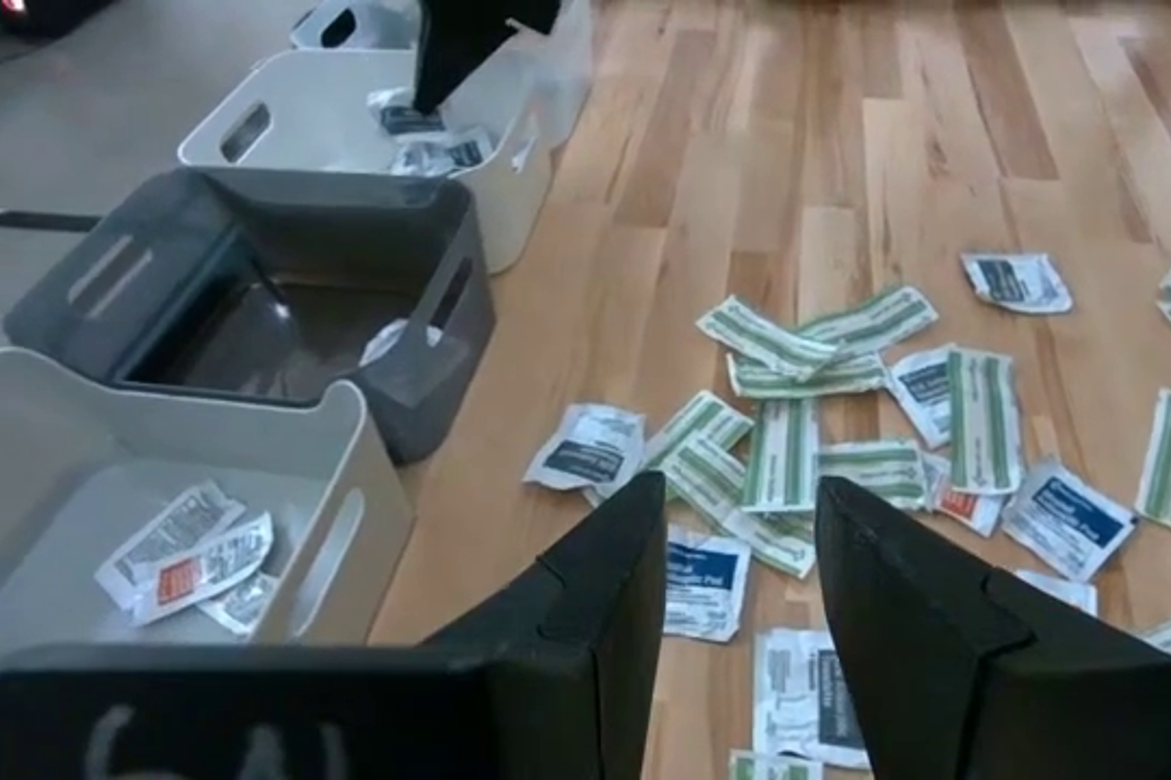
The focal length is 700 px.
- Straight-line distance, the white bin @ (103, 451) to the green-and-white bandage strip @ (989, 469)?
- They're about 44.3 cm apart.
- the green-and-white bandage strip @ (989, 469) how wide
- It's about 3.3 cm across.
